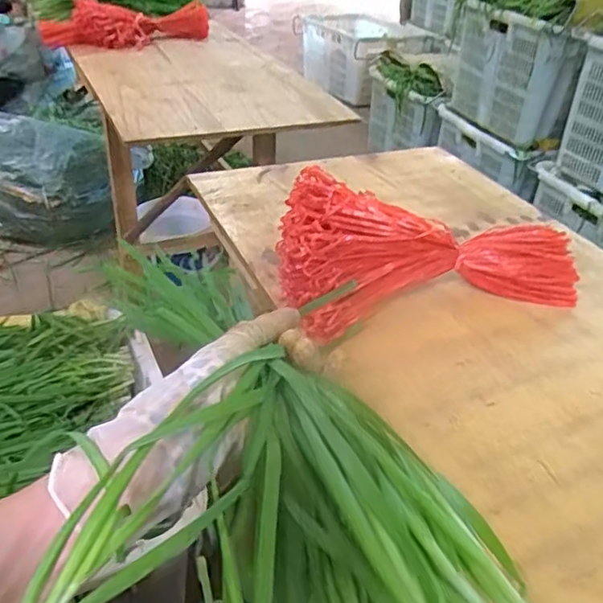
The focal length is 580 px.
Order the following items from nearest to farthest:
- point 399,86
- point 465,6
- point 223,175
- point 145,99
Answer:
1. point 223,175
2. point 145,99
3. point 465,6
4. point 399,86

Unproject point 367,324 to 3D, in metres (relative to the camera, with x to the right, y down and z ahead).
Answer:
(0.067, 0.023, 0.591)

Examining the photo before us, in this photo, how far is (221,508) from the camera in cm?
28.6

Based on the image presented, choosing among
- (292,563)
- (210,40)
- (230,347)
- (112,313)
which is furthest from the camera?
(210,40)

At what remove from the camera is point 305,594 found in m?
0.299

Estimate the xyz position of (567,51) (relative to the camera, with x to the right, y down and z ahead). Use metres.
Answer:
(0.729, -0.687, 1.597)

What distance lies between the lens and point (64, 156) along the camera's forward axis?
171.8cm

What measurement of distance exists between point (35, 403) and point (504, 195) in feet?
2.412

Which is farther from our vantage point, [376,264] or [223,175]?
[223,175]

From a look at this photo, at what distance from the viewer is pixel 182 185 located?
136.7 cm

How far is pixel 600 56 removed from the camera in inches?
58.20

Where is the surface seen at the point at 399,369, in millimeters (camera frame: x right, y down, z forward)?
(92, 64, 544)

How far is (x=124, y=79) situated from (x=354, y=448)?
1144 millimetres

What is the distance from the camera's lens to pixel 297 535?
1.002ft

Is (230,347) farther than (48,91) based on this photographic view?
No

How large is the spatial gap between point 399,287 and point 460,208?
28.3cm

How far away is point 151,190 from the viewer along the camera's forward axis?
2036mm

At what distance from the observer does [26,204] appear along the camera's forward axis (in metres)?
1.707

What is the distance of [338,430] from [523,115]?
169.1 centimetres

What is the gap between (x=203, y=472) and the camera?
31.4 centimetres

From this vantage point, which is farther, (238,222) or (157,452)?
(238,222)

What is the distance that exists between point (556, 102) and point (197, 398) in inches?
68.63

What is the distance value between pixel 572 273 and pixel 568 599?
1.230 feet
